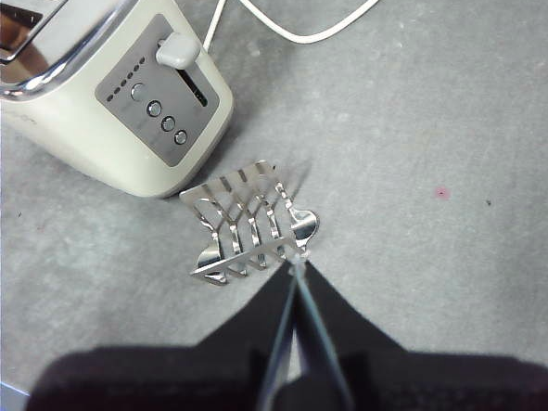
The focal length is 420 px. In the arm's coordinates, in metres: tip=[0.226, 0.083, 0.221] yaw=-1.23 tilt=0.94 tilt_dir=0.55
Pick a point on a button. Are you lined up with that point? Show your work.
Button: pixel (181, 137)
Going straight down, the gripper lands at: (375, 366)
Gap right in the image ≈ -0.152 m
Gap up in the image ≈ 0.184 m
Image right, in the arm's axes = (cos(yaw), sin(yaw)) = (cos(-1.23), sin(-1.23)) = (0.334, -0.942)
Image up, in the arm's axes = (-sin(yaw), cos(yaw)) = (0.942, 0.334)
Move = gap right × image right + gap up × image up = -0.152 × (0.334, -0.942) + 0.184 × (0.942, 0.334) = (0.123, 0.205) m
Target = tip + move = (0.226, 0.083) + (0.123, 0.205) = (0.349, 0.288) m
Distance to move = √(0.123² + 0.205²) = 0.239 m
Lined up (within 0.02 m)? 0.239 ≥ 0.02, so no
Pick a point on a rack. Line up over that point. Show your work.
Rack: pixel (250, 221)
Going straight down, the gripper lands at: (375, 366)
Gap right in the image ≈ -0.106 m
Gap up in the image ≈ 0.127 m
Image right, in the arm's axes = (cos(yaw), sin(yaw)) = (cos(-1.23), sin(-1.23)) = (0.334, -0.942)
Image up, in the arm's axes = (-sin(yaw), cos(yaw)) = (0.942, 0.334)
Move = gap right × image right + gap up × image up = -0.106 × (0.334, -0.942) + 0.127 × (0.942, 0.334) = (0.084, 0.142) m
Target = tip + move = (0.226, 0.083) + (0.084, 0.142) = (0.310, 0.225) m
Distance to move = √(0.084² + 0.142²) = 0.165 m
Already lined up (within 0.02 m)? 0.165 ≥ 0.02, so no
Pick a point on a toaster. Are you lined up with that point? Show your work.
Toaster: pixel (83, 105)
Going straight down, the gripper lands at: (375, 366)
Gap right in the image ≈ -0.175 m
Gap up in the image ≈ 0.152 m
Image right, in the arm's axes = (cos(yaw), sin(yaw)) = (cos(-1.23), sin(-1.23)) = (0.334, -0.942)
Image up, in the arm's axes = (-sin(yaw), cos(yaw)) = (0.942, 0.334)
Move = gap right × image right + gap up × image up = -0.175 × (0.334, -0.942) + 0.152 × (0.942, 0.334) = (0.085, 0.216) m
Target = tip + move = (0.226, 0.083) + (0.085, 0.216) = (0.311, 0.299) m
Distance to move = √(0.085² + 0.216²) = 0.232 m
Lined up (within 0.02 m)? 0.232 ≥ 0.02, so no
